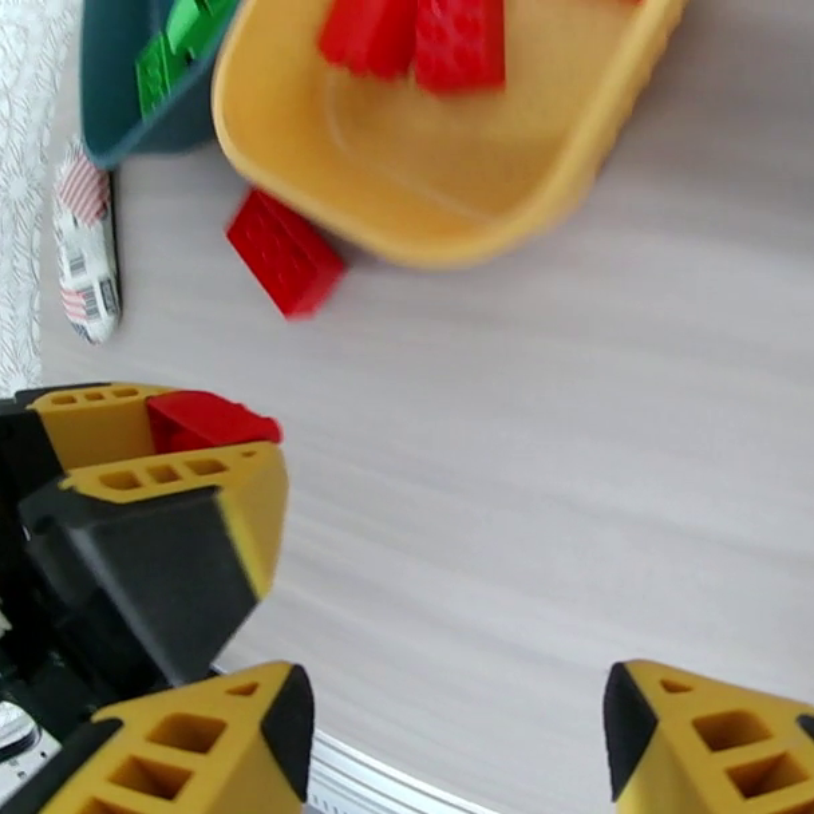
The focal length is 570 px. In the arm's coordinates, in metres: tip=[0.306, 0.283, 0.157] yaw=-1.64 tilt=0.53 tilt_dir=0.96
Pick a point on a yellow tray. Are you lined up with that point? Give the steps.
Yellow tray: pixel (435, 182)
Spot straight below the gripper: (635, 467)
Error right in the picture ≈ -0.085 m
Error up in the picture ≈ 0.113 m
Picture right, in the arm's axes = (cos(yaw), sin(yaw)) = (cos(-1.64), sin(-1.64)) = (-0.069, -0.998)
Picture up, in the arm's axes = (-sin(yaw), cos(yaw)) = (0.998, -0.069)
Move = error right · picture right + error up · picture up = -0.085 · (-0.069, -0.998) + 0.113 · (0.998, -0.069) = (0.119, 0.077) m
Target = tip + move = (0.306, 0.283) + (0.119, 0.077) = (0.425, 0.360) m
Length of the move = √(0.119² + 0.077²) = 0.142 m
Lined up (within 0.02 m)? 0.142 ≥ 0.02, so no
